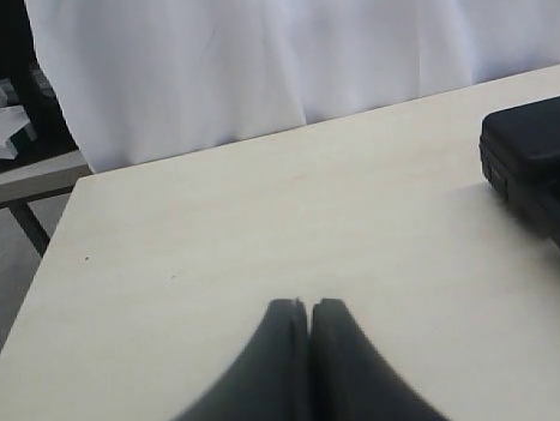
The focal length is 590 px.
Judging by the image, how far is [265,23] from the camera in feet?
2.033

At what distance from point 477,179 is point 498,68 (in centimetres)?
23.4

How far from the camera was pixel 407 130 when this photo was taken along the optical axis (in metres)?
0.624

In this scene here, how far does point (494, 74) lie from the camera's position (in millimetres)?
684

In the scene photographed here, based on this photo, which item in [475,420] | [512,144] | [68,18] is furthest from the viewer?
[68,18]

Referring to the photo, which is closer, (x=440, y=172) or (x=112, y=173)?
(x=440, y=172)

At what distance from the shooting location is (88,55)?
2.077 feet

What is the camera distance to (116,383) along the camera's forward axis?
40.5 centimetres

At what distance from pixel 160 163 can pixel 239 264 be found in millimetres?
253

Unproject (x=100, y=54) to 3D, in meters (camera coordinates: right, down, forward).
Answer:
(-0.187, -0.163, 0.633)

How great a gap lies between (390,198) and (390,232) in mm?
50

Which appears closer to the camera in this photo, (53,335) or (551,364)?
(551,364)

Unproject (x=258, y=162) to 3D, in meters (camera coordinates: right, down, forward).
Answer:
(-0.023, -0.052, 0.640)

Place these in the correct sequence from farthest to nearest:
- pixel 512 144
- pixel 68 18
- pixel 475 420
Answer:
pixel 68 18 > pixel 512 144 > pixel 475 420

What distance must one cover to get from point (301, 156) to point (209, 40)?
155mm

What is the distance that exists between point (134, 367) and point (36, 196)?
0.460m

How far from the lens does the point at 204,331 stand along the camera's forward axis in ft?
1.403

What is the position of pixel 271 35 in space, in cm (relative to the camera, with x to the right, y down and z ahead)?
(-0.9, -18.5, 62.6)

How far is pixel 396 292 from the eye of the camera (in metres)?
0.414

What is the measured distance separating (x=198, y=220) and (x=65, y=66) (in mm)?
228

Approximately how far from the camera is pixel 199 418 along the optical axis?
7.5cm

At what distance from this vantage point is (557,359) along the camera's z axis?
0.334 meters

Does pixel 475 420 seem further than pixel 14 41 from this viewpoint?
No
